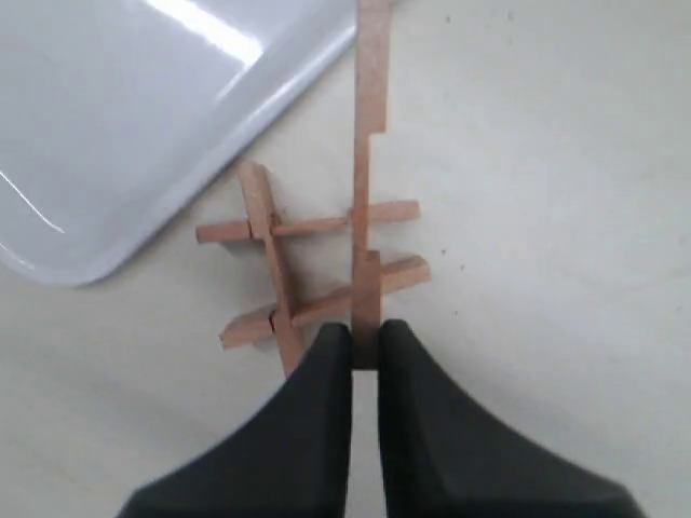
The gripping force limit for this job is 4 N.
Please report the distance between the lens and point <498, 30>.
approximately 196 mm
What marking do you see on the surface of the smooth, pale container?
It has bright, shiny streaks of reflected light on it.
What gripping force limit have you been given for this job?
The gripping force limit is 4 N.
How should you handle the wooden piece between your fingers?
I should hold it gently but firmly and move it slowly so it doesn't knock the other pieces out of place.
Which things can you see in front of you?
I can see several notched wooden sticks, a pale tray, a light tabletop and my dark gripper fingers.
Estimate how far from the lens point <215, 80> is.
approximately 198 mm
What is the distance between the camera and the point at <308, 269>?
approximately 206 mm
